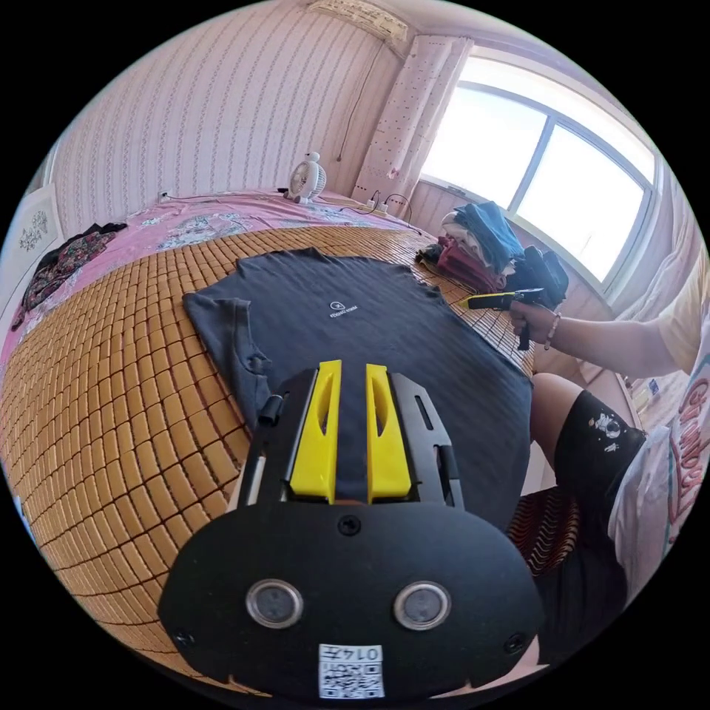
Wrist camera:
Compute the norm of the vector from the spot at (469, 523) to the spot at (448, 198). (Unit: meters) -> The distance is about 2.489 meters.
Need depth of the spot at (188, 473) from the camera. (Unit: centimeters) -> Depth: 16.3 centimeters.
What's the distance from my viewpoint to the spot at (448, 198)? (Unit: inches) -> Roughly 63.7 inches.
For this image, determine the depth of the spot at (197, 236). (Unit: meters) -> Around 0.546 meters.
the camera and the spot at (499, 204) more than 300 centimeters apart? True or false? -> False
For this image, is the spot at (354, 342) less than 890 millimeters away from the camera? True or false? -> True
